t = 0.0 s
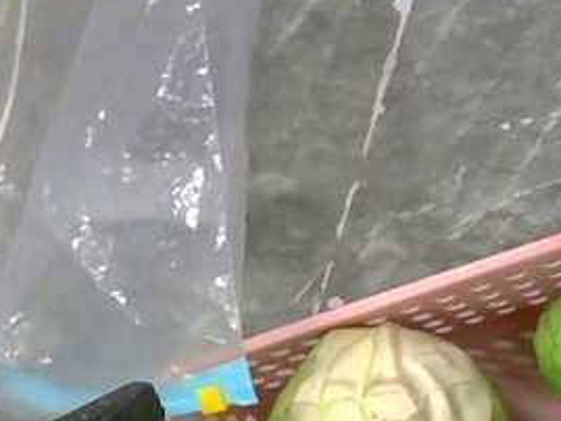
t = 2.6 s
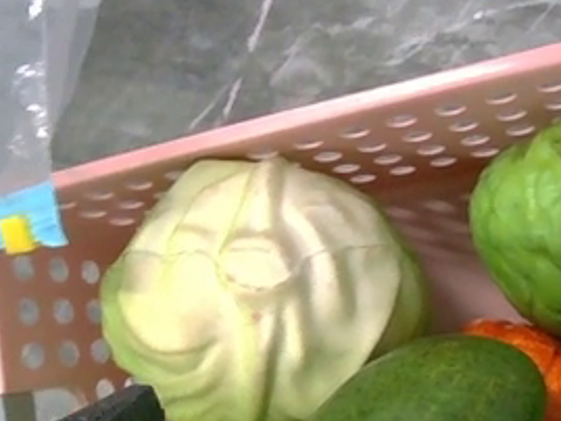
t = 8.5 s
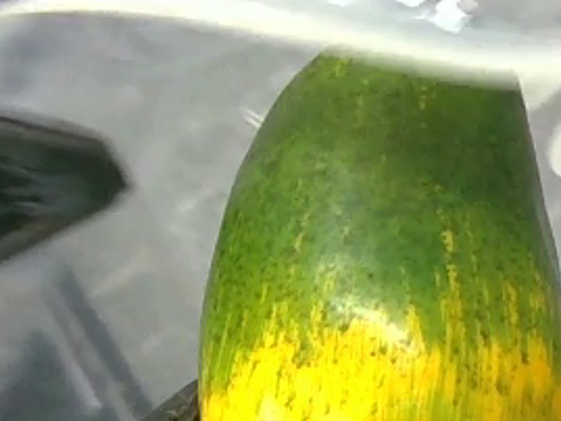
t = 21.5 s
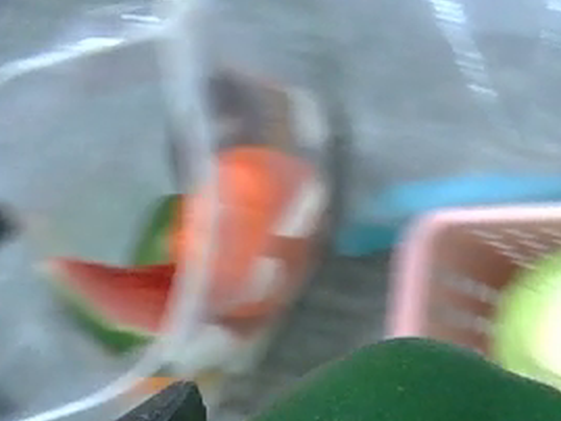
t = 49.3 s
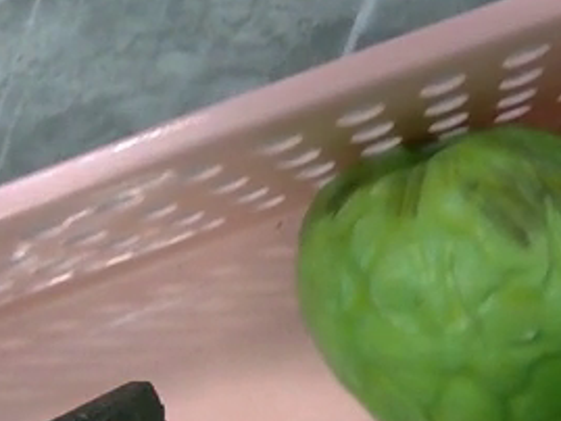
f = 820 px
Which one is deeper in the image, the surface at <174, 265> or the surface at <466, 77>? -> The surface at <174, 265>
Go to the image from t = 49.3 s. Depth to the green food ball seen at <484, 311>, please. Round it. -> 13 cm
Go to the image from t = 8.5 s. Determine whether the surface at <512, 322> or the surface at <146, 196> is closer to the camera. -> The surface at <512, 322>
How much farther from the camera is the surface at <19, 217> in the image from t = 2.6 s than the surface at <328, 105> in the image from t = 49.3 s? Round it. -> 9 cm
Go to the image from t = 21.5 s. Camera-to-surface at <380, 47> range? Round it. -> 47 cm
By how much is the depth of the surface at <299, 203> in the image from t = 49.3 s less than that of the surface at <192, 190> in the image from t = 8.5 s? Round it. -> 27 cm
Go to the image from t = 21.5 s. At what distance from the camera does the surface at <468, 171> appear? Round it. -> 42 cm
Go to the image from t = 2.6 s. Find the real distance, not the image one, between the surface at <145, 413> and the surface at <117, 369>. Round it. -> 18 cm
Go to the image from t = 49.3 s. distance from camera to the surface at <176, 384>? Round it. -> 22 cm
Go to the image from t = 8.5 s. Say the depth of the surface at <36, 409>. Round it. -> 50 cm
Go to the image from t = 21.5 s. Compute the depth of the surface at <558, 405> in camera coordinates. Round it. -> 13 cm
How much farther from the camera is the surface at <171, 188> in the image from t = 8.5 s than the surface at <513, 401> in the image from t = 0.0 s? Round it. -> 13 cm
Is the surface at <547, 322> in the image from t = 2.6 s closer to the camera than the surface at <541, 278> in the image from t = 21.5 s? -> Yes
